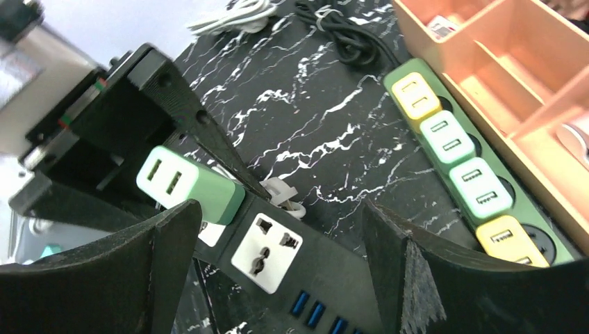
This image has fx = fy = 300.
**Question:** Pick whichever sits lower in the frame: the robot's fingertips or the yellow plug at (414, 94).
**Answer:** the robot's fingertips

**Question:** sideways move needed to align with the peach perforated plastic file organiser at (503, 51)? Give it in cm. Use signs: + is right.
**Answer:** 20.2

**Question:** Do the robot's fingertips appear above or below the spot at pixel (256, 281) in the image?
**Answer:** above

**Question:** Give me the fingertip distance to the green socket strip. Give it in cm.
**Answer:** 14.3

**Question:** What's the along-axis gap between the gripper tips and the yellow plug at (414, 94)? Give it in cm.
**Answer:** 12.3

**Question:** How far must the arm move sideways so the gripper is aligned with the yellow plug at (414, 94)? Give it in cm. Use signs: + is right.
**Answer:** 10.8

